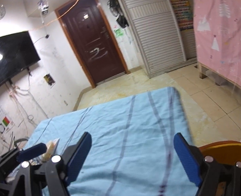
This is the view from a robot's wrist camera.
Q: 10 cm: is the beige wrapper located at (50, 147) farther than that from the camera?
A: Yes.
